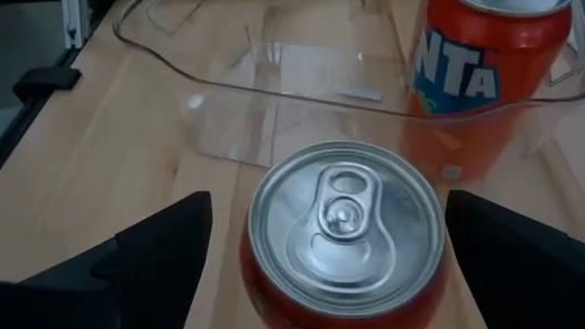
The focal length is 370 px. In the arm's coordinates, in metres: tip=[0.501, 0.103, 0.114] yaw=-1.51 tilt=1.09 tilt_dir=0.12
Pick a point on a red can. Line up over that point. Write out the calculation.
Red can: pixel (344, 237)
Where the gripper would land: (322, 206)
Error right in the picture ≈ 0.005 m
Error up in the picture ≈ -0.011 m
Picture right, in the arm's axes = (cos(yaw), sin(yaw)) = (cos(-1.51), sin(-1.51)) = (0.061, -0.998)
Picture up, in the arm's axes = (-sin(yaw), cos(yaw)) = (0.998, 0.061)
Move = error right × picture right + error up × picture up = 0.005 × (0.061, -0.998) + (-0.011) × (0.998, 0.061) = (-0.011, -0.006) m
Target = tip + move = (0.501, 0.103) + (-0.011, -0.006) = (0.490, 0.097) m
Distance to move = √((-0.011)² + (-0.006)²) = 0.013 m
Lined up before the move (within 0.02 m)? 0.013 < 0.02, so yes
